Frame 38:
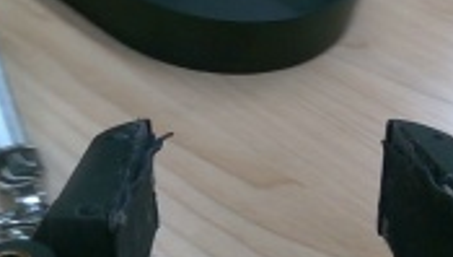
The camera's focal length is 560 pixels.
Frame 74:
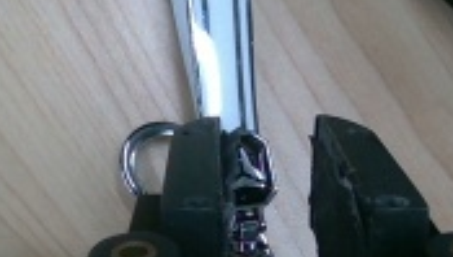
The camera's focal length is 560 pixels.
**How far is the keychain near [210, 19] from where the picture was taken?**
13.5 centimetres

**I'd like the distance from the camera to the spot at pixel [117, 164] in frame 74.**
13.7 centimetres

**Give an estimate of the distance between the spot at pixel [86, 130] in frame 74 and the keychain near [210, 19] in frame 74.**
4.1 centimetres

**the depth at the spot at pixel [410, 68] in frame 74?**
15.6 centimetres

